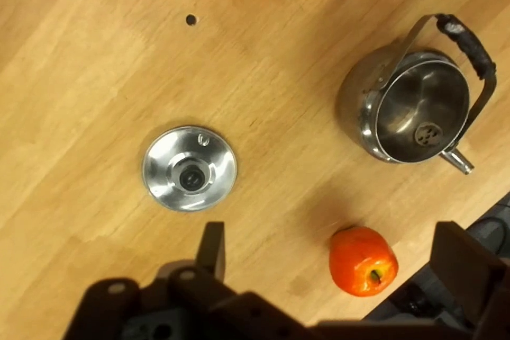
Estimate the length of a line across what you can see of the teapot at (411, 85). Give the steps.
Real size ≈ 13.4 cm
Endpoints: (351, 68), (484, 107)
Size in the image = √((484 − 351)² + (107 − 68)²) = 139 px
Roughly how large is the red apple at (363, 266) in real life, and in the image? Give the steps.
Real size ≈ 8.0 cm
Endpoints: (351, 227), (372, 295)
Size in the image = √((372 − 351)² + (295 − 227)²) = 71 px
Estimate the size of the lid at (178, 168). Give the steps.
Real size ≈ 9.4 cm
Endpoints: (142, 168), (236, 168)
Size in the image = 236 − 142 = 94 px
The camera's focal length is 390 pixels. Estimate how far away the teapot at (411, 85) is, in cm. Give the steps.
Depth = focal length × real size ÷ size in the image = 390 × 13.4 ÷ 139 = 37.6 cm
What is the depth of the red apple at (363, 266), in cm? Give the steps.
Depth = focal length × real size ÷ size in the image = 390 × 8.0 ÷ 71 = 43.9 cm
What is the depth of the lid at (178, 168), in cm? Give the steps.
Depth = focal length × real size ÷ size in the image = 390 × 9.4 ÷ 94 = 39.0 cm
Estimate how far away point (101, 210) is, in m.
0.40
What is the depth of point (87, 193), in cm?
39.0
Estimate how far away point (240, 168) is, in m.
0.42
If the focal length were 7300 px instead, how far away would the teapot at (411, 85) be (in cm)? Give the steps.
Depth = focal length × real size ÷ size in the image = 7300 × 13.4 ÷ 139 = 703.7 cm
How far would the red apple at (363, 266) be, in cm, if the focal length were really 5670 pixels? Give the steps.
Depth = focal length × real size ÷ size in the image = 5670 × 8.0 ÷ 71 = 638.9 cm
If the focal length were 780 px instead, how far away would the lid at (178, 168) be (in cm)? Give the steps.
Depth = focal length × real size ÷ size in the image = 780 × 9.4 ÷ 94 = 78.0 cm
